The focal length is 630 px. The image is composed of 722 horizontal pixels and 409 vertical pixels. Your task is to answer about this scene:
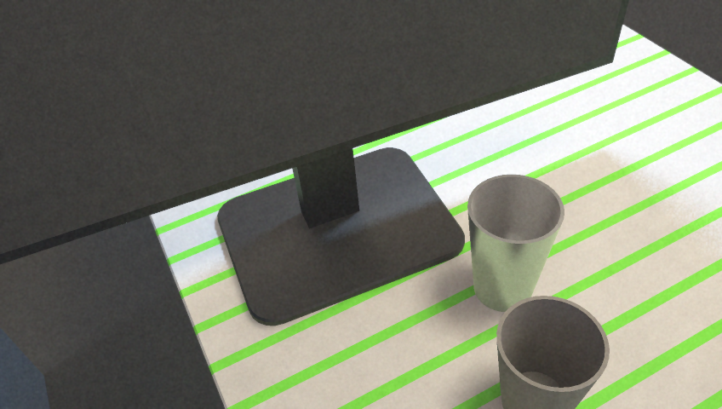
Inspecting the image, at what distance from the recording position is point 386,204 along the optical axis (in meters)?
0.646

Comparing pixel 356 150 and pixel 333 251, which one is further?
pixel 356 150

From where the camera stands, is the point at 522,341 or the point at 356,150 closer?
the point at 522,341

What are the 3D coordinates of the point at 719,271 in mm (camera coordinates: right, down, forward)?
(328, 61, 572)

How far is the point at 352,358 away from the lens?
0.538m

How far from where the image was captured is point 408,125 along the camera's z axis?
0.575 metres

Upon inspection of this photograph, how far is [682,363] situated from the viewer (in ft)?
1.683

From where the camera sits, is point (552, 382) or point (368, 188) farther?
point (368, 188)

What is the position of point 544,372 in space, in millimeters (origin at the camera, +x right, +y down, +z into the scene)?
(149, 137, 510)

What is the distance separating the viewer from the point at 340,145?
1.831 ft

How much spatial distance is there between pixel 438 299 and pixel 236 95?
25.6cm

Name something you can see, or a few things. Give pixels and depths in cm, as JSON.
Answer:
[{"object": "monitor", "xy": [261, 109], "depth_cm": 49.9}, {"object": "cup", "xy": [548, 354], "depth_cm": 49.4}]

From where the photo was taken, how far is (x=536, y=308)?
1.522ft

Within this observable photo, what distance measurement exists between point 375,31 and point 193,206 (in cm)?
30.1

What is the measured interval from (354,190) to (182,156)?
7.18 inches

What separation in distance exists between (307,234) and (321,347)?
0.123 metres

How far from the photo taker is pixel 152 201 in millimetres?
518

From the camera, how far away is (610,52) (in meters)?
0.615
